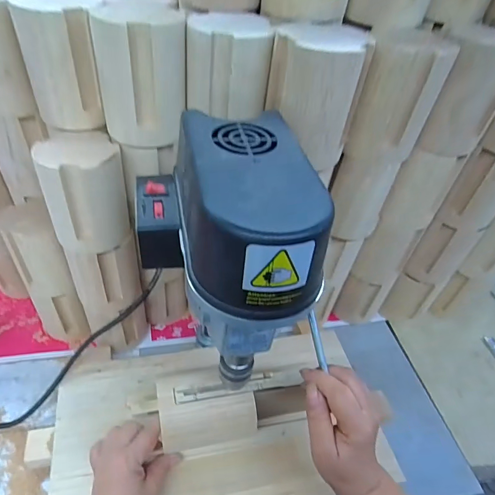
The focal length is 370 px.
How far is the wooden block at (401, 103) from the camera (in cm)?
35.0
